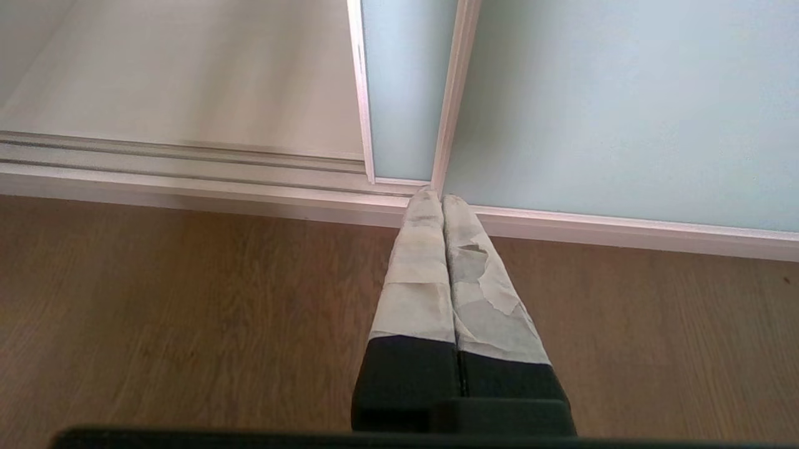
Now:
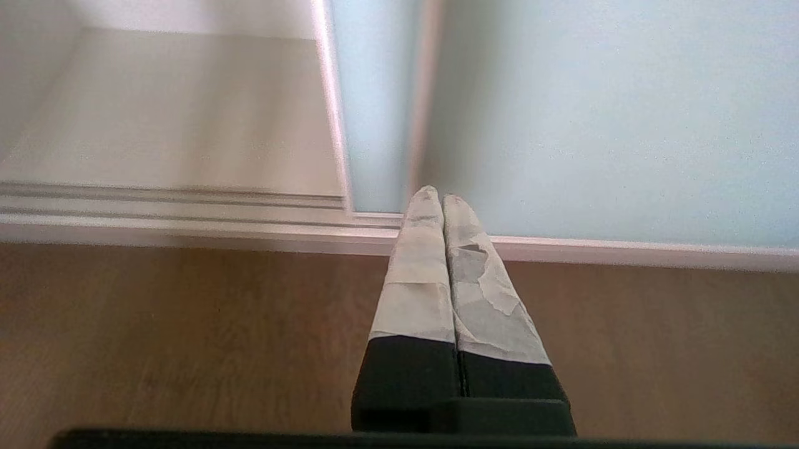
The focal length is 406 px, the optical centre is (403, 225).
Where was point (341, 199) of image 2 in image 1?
[361, 163]
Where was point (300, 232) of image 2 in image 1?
[314, 198]
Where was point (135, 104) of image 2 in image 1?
[142, 51]
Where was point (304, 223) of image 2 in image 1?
[319, 188]
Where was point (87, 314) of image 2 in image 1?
[82, 276]
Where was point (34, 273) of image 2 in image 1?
[29, 229]
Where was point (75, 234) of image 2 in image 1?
[72, 189]
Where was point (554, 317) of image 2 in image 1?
[597, 308]
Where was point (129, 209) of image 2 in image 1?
[130, 165]
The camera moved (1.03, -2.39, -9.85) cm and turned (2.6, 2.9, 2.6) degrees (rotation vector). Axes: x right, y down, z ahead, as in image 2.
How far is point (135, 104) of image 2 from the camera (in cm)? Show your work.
Match in image 1: (142, 51)
Lens distortion: small
With the camera's turn undone = (142, 51) rotated by (-2.6, -2.9, -2.6) degrees = (110, 79)
Disparity in x = 110 - 135 = -25 px
Pixels from centre = 110 - 403 = -293 px
Depth = (focal length × move right - pixels from centre × move ahead) / disparity = (406 × 1.03 - (-293) × (-9.85)) / (-25) = (418.18 - 2886.05) / (-25) = -2467.87 / (-25) = 98.7 cm
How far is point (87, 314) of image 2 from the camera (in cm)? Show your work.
Match in image 1: (82, 276)
Lens distortion: small
With the camera's turn undone = (82, 276) rotated by (-2.6, -2.9, -2.6) degrees = (48, 313)
Disparity in x = 48 - 87 = -39 px
Pixels from centre = 48 - 403 = -355 px
Depth = (focal length × move right - pixels from centre × move ahead) / disparity = (406 × 1.03 - (-355) × (-9.85)) / (-39) = (418.18 - 3496.75) / (-39) = -3078.57 / (-39) = 78.9 cm
